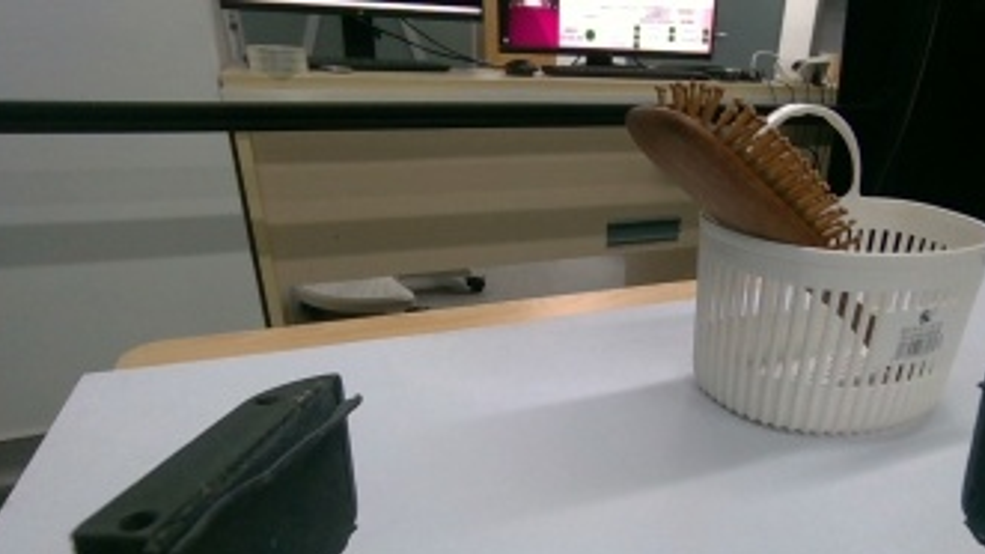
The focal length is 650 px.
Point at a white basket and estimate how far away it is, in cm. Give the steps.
Position in the image: (828, 326)
Edge pixels: (701, 232), (962, 326)
Apparent size = √((962 − 701)² + (326 − 232)²) = 277 px
True size ≈ 14.1 cm
Distance from the camera = focal length × true size ÷ apparent size = 650 × 14.1 ÷ 277 = 33.1 cm
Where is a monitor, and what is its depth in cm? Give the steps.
Position in the image: (599, 31)
Edge pixels: (498, 32), (715, 32)
Apparent size = 715 − 498 = 217 px
True size ≈ 61.4 cm
Distance from the camera = focal length × true size ÷ apparent size = 650 × 61.4 ÷ 217 = 183.9 cm
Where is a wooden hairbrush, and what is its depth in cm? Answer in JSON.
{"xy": [757, 186], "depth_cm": 27.8}
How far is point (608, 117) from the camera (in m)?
1.178
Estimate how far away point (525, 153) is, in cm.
145.8
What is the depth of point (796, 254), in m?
0.296
